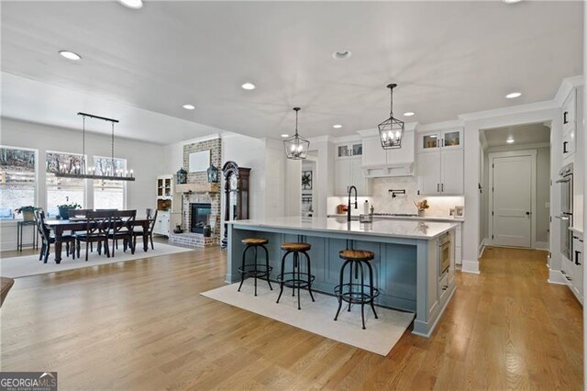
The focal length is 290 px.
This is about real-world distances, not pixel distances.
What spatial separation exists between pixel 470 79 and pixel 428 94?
0.58 metres

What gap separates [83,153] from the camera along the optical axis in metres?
8.05

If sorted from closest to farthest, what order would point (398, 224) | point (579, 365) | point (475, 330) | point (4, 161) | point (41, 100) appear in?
point (579, 365) < point (475, 330) < point (398, 224) < point (41, 100) < point (4, 161)

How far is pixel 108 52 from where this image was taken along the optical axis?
3002 millimetres

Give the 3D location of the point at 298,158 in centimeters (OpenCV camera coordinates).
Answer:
(8, -59, 466)

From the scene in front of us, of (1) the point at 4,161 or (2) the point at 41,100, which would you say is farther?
(1) the point at 4,161

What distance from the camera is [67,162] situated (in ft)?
25.6

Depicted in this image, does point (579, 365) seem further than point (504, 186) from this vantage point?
No

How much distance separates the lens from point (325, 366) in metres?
2.19

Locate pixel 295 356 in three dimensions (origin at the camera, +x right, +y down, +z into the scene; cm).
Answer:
(2, 129, 233)

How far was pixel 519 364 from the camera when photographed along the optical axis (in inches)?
87.8

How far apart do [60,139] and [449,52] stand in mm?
8986

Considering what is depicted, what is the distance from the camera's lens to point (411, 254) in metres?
3.19

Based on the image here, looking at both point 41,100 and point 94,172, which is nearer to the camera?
point 41,100

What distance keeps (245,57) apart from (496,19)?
2.30 m

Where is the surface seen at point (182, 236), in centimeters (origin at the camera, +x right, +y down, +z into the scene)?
(-311, 114, 813)

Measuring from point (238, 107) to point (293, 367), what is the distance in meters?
3.92

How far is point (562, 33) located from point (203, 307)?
445 centimetres

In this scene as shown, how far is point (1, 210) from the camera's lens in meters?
6.84

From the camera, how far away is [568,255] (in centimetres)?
383

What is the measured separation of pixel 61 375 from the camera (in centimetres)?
203

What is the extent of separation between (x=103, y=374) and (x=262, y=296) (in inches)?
75.5

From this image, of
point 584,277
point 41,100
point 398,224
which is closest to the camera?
point 584,277
